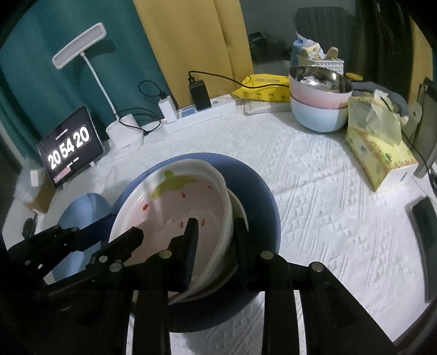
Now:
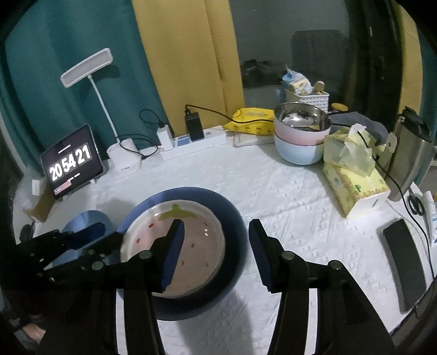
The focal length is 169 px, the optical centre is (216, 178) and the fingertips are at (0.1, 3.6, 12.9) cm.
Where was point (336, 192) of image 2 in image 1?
[363, 162]
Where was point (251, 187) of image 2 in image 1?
[268, 156]
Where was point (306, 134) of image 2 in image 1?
[328, 96]
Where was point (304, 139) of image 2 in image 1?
[326, 101]
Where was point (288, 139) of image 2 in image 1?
[307, 101]
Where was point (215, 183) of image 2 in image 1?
[226, 153]
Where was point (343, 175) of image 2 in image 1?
[371, 142]
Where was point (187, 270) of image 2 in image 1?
[199, 257]
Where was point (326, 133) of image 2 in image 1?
[349, 95]
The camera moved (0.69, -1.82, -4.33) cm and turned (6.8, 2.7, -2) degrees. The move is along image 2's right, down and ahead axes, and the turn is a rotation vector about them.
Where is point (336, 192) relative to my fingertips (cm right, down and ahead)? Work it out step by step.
Match in image 1: (363, 162)
Lens distortion: too large to triangulate
Estimated depth ≈ 23.5 cm
Right of the camera ≈ 20.7 cm
Down from the camera ≈ 2.5 cm
Offset = (right, down, depth) - fingertips = (20.7, 2.5, 23.5) - (0.1, 3.6, 12.9) = (20.6, -1.1, 10.6) cm
Would the fingertips close on that exact spot? no
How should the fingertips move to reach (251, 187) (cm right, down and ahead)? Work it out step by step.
Match in image 1: (268, 156)
Lens distortion: small
Corrected for the turn = (268, 156) rotated by (-6.8, -2.7, 2) degrees = (259, 178)
Parallax in y = 178 - 187 = -9 px, too small to triangulate
Estimated depth ≈ 31.1 cm
Right of the camera ≈ 6.5 cm
Down from the camera ≈ 1.8 cm
Offset = (right, down, depth) - fingertips = (6.5, 1.8, 31.1) - (0.1, 3.6, 12.9) = (6.4, -1.8, 18.2) cm
Would the fingertips close on that exact spot? no
